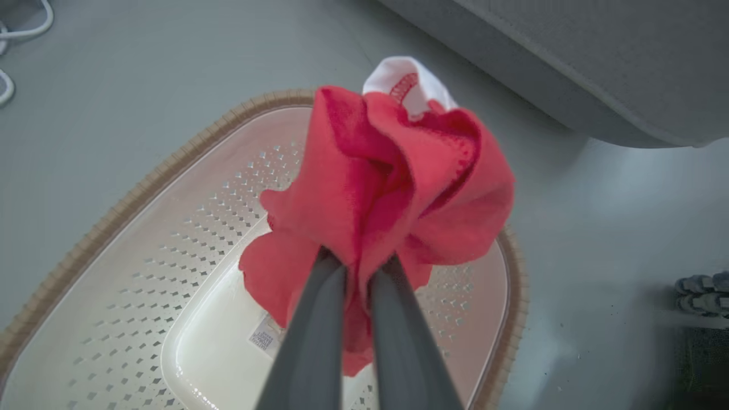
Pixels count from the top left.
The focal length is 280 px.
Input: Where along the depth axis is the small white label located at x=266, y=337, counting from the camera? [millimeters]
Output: 286 mm
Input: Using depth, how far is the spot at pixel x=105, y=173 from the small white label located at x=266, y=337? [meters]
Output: 0.278 m
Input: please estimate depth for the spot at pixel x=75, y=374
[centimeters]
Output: 17.4 cm
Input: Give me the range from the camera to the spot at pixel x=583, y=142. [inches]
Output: 15.7 in
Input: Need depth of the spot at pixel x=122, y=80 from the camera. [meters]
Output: 0.365 m
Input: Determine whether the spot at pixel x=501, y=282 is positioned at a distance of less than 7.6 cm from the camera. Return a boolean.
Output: false
